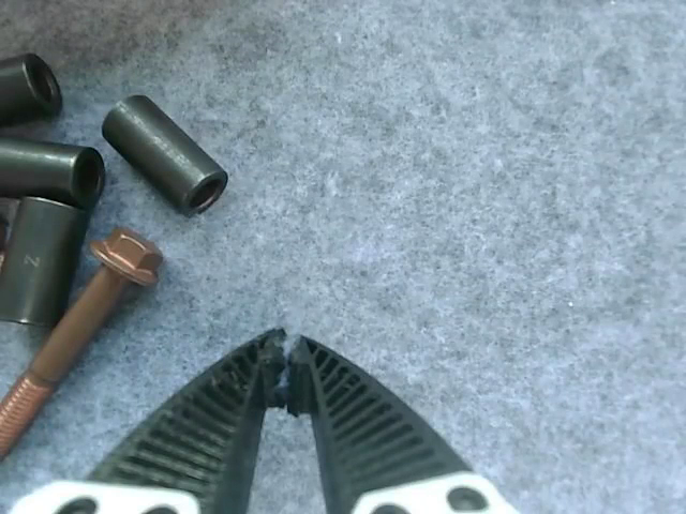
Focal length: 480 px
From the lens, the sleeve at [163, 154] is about 13.4 cm away.
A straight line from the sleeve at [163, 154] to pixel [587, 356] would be 13.1 cm long.
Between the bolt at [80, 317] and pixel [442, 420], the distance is 10.1 cm.
